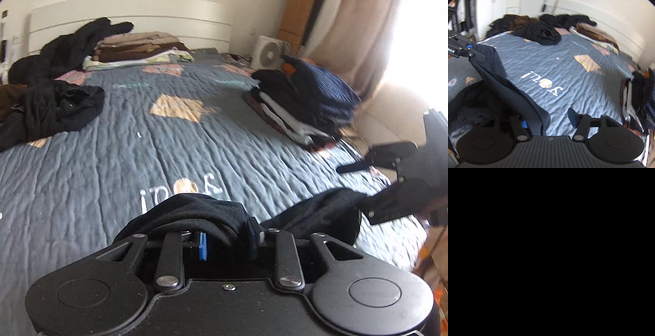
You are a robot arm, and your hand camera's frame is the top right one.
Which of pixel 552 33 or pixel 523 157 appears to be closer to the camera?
pixel 523 157

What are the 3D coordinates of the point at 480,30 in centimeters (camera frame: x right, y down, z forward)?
(-146.8, -117.6, 134.3)

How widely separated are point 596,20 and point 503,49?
146.0 cm

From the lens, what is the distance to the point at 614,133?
0.170 feet

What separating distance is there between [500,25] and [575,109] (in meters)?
1.402

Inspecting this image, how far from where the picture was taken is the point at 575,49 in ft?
2.615

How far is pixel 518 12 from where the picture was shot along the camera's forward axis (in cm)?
180.3

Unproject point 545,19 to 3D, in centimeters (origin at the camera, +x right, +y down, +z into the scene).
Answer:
(-7.5, -99.8, 116.6)

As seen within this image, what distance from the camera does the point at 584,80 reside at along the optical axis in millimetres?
537

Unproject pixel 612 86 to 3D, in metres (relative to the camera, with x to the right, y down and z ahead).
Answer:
(0.413, -0.006, 0.550)

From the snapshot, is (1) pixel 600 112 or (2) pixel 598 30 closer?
(1) pixel 600 112

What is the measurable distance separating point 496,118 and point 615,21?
176.6 centimetres

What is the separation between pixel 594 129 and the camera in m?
0.327

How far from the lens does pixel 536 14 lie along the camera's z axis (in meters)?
1.713

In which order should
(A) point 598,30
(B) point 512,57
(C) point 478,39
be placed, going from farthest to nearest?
1. (C) point 478,39
2. (A) point 598,30
3. (B) point 512,57

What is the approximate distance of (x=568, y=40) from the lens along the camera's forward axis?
0.902m

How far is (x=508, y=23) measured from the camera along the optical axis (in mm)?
1040

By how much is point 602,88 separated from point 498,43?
0.825 meters

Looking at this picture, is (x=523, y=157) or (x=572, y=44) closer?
(x=523, y=157)

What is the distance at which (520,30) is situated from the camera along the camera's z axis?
72.5 centimetres

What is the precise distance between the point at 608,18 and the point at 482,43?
1715 mm

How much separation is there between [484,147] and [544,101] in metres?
0.364

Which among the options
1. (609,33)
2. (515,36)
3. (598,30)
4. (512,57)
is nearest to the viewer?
(512,57)
